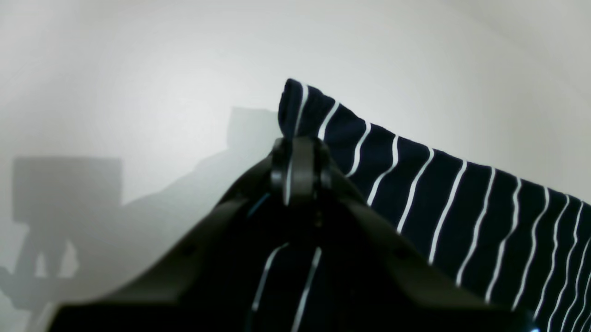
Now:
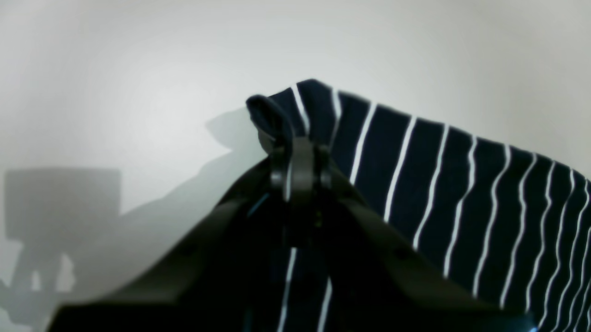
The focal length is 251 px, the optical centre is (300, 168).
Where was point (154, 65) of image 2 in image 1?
[256, 95]
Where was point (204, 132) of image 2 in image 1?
hidden
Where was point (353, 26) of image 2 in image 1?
[421, 65]
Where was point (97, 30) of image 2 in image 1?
[212, 63]
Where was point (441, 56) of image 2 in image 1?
[497, 94]
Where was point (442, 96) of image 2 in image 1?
[496, 131]
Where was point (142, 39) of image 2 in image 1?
[247, 72]
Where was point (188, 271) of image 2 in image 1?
on the gripper
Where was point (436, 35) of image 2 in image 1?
[493, 75]
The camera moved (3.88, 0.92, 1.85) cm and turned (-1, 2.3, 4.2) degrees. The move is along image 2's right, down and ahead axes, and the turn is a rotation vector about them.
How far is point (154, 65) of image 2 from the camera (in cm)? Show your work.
Match in image 1: (256, 95)
Lens distortion: small
Corrected for the turn = (256, 95) rotated by (1, -2.3, -4.2) degrees = (240, 93)
Parallax in x = 240 - 154 = 86 px
Pixels from centre = 240 - 300 = -60 px
Depth = (focal length * move right - pixels from centre * move ahead) / parallax = (251 * 3.88 - (-60) * 1.85) / 86 = (973.88 - (-111)) / 86 = 1084.88 / 86 = 12.6 cm
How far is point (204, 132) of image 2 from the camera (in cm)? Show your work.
Match in image 1: hidden, so can't triangulate
Depth ≈ 13.2 cm
